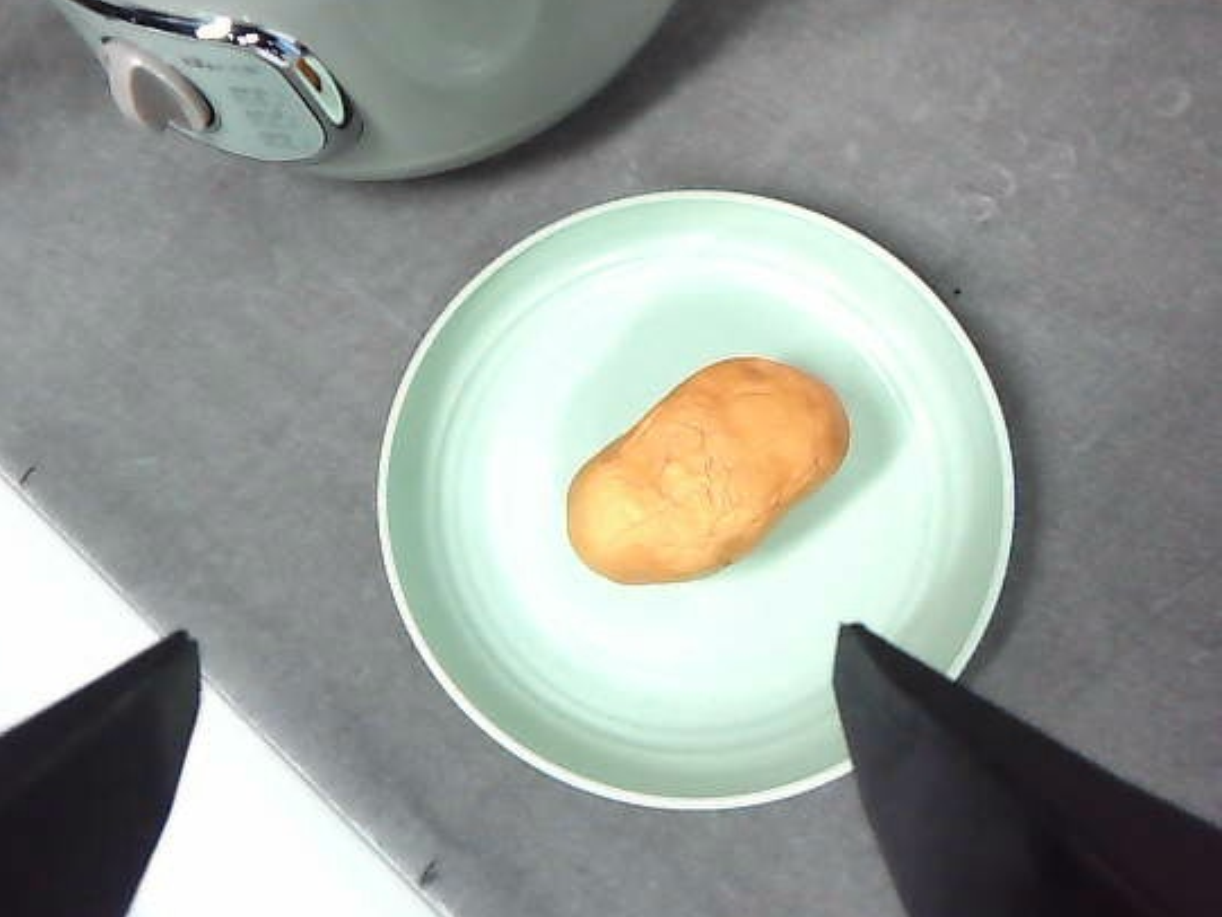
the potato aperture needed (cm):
4.9
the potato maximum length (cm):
8.7
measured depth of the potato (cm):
29.6
